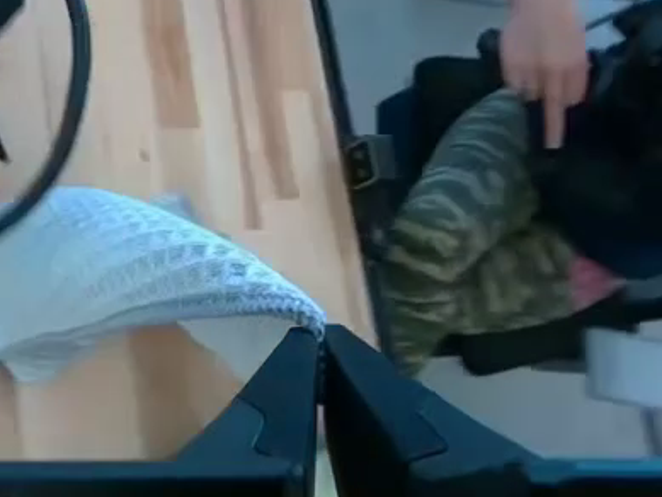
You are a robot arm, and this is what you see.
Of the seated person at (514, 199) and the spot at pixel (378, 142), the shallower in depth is the spot at pixel (378, 142).
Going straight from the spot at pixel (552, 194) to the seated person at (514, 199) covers 8 cm.
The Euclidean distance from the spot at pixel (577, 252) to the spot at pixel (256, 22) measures 62 cm.
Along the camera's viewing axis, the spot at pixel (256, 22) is 55 cm out.
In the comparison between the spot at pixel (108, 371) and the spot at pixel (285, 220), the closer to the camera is the spot at pixel (108, 371).
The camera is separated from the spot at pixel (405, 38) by 154 cm.
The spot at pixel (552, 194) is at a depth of 86 cm.
